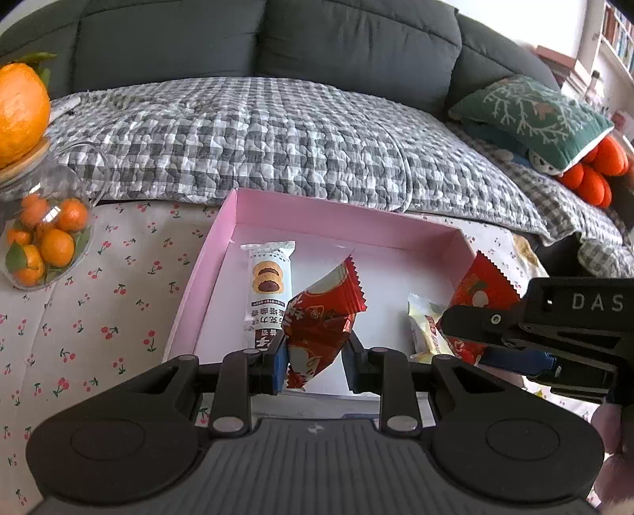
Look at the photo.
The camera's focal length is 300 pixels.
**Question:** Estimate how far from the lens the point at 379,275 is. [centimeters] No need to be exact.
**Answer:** Estimated at 28cm.

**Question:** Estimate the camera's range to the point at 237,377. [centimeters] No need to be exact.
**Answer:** Roughly 8cm from the viewpoint.

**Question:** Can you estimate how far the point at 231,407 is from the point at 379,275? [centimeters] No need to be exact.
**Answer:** Around 23cm.

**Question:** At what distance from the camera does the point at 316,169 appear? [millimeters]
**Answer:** Roughly 321mm.

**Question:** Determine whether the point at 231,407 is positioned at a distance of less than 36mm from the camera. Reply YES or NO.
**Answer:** NO

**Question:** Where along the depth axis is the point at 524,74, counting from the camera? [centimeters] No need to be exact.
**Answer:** Around 65cm.

